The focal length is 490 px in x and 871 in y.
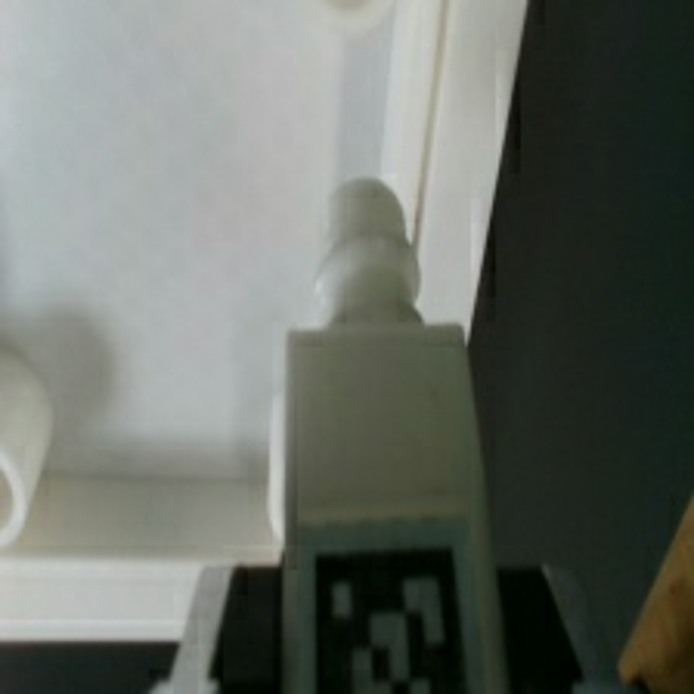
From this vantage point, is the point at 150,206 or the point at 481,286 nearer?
the point at 150,206

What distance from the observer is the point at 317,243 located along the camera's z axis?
0.18 metres

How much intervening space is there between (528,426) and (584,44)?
0.307 feet

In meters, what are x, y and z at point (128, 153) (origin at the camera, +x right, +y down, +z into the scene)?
(-0.073, -0.035, 0.160)

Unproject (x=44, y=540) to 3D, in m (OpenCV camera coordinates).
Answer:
(-0.115, 0.042, 0.184)

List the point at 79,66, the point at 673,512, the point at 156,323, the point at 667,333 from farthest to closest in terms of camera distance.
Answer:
the point at 673,512 → the point at 667,333 → the point at 156,323 → the point at 79,66

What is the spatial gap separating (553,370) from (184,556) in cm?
15.7

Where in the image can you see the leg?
[385, 435]

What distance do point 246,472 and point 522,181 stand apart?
0.420 ft

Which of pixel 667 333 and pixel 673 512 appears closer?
pixel 667 333

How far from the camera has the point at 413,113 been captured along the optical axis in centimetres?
14.5

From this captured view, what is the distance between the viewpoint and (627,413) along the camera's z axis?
0.731ft

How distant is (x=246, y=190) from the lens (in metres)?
0.17

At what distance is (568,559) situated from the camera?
251 millimetres

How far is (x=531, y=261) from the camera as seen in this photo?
19.2cm

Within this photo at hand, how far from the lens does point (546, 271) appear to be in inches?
7.62

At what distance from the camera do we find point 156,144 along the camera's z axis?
0.16 metres
